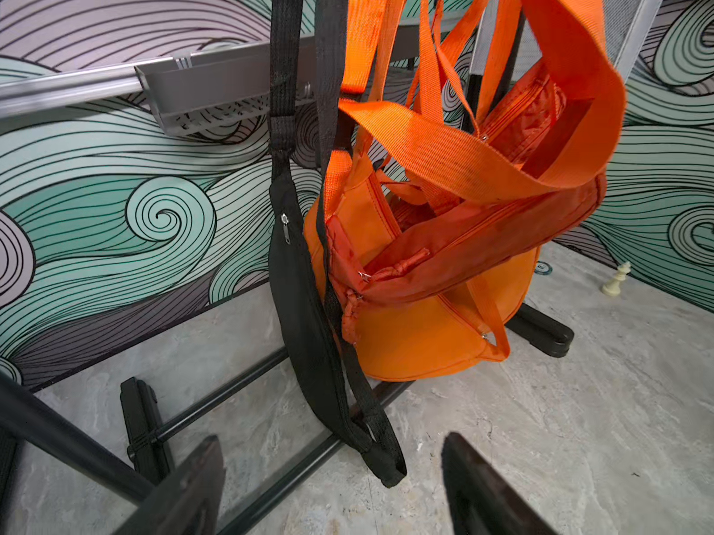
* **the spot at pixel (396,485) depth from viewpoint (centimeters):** 35.8
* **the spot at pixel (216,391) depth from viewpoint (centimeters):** 45.5
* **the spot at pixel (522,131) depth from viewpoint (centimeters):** 35.1
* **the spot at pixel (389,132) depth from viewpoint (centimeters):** 24.1
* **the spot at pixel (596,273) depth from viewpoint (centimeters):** 63.0
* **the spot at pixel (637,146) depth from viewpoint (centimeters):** 60.8
